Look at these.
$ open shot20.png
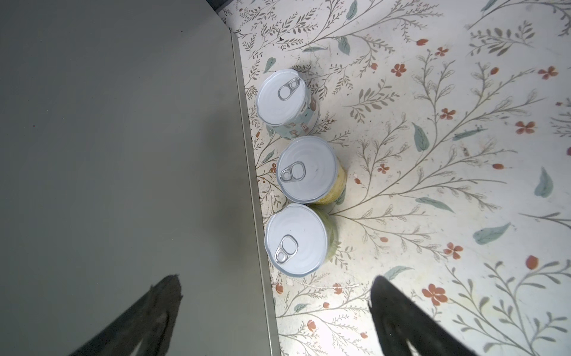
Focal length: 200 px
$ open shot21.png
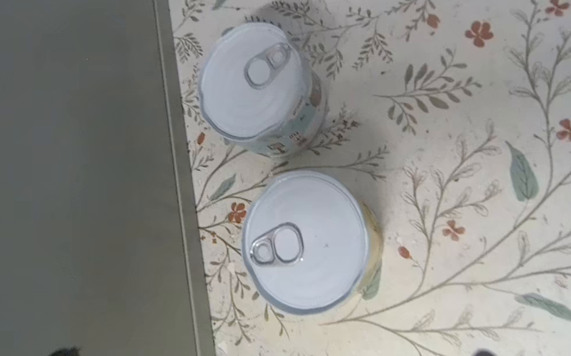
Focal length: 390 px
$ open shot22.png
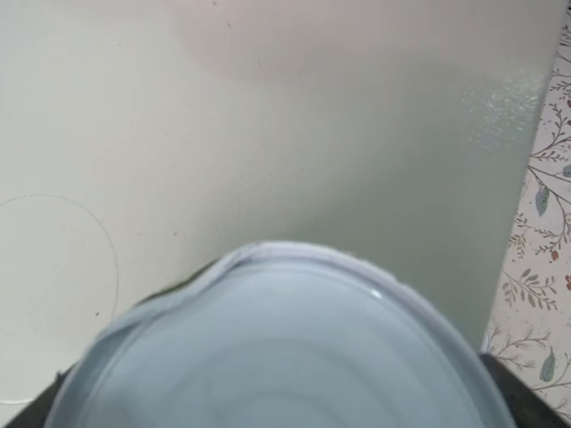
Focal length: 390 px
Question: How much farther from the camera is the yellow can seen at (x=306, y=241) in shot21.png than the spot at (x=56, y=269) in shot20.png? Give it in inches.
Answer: 4.3 in

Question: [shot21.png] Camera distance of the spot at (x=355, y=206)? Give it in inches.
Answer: 8.6 in

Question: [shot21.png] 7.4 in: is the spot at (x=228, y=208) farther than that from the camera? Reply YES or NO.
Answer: YES

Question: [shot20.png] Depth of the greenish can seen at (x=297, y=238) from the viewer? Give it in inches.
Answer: 8.8 in

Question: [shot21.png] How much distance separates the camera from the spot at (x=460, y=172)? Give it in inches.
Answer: 10.1 in

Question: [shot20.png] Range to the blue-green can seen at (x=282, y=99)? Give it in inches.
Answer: 10.5 in

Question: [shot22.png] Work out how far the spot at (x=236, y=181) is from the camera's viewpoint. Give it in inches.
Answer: 5.2 in

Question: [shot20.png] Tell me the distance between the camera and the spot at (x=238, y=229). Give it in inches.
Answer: 10.6 in

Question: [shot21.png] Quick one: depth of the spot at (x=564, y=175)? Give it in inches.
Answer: 9.4 in

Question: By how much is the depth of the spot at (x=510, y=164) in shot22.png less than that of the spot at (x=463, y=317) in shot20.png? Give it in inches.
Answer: 2.6 in

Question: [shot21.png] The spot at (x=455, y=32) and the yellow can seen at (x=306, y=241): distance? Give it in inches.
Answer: 6.8 in

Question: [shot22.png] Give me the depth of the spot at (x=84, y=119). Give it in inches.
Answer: 5.4 in

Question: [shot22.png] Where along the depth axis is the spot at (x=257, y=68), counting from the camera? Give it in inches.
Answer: 5.4 in

